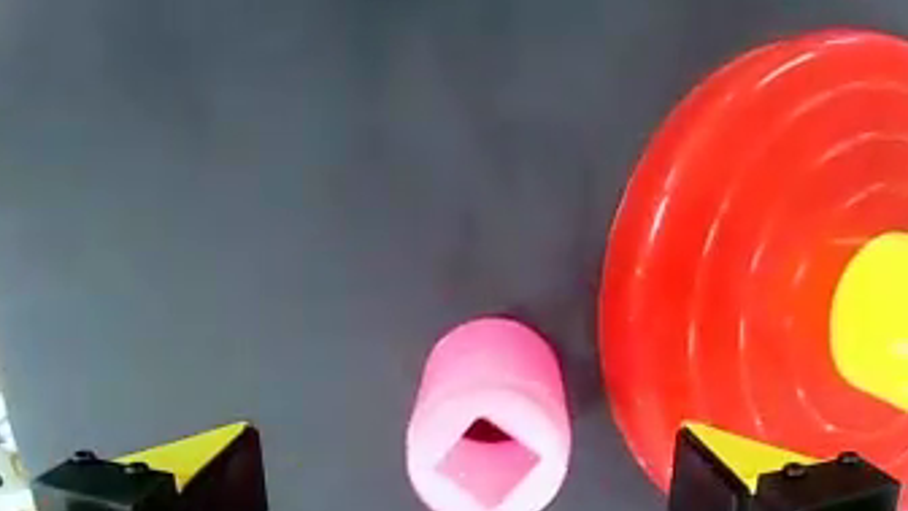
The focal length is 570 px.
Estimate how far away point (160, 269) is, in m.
0.16
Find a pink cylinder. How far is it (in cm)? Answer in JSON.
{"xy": [493, 433], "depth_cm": 11.3}
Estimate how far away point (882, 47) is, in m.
0.13
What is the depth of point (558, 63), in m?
0.15
